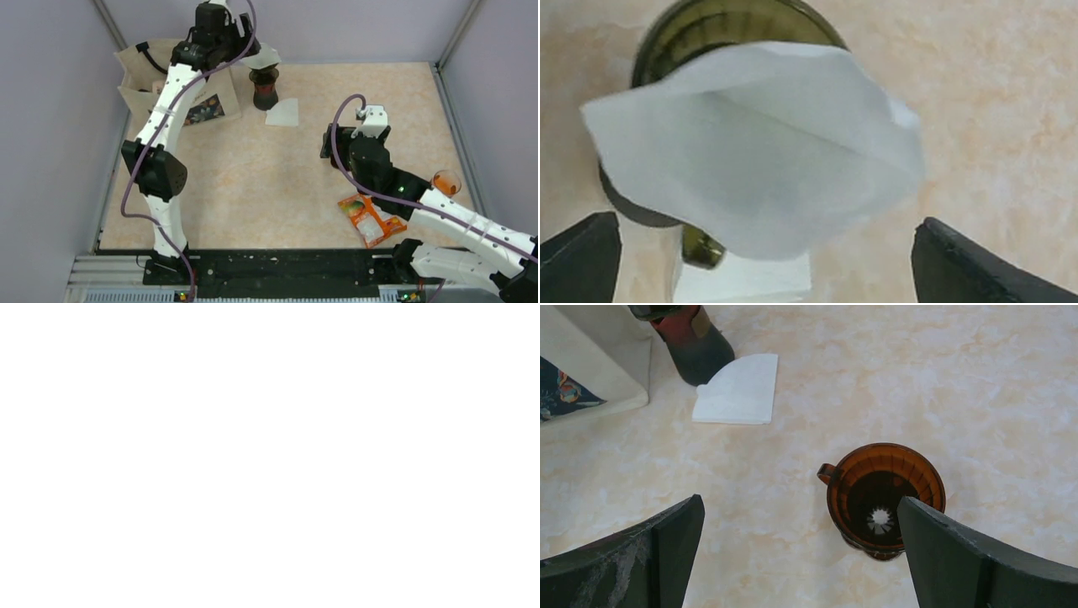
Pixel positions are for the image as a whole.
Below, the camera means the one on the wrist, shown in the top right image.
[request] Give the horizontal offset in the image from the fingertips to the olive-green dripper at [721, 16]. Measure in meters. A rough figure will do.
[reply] Left 0.02 m.
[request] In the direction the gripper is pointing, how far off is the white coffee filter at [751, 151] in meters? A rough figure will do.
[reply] 0.08 m.
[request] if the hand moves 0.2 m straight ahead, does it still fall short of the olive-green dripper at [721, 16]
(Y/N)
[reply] N.
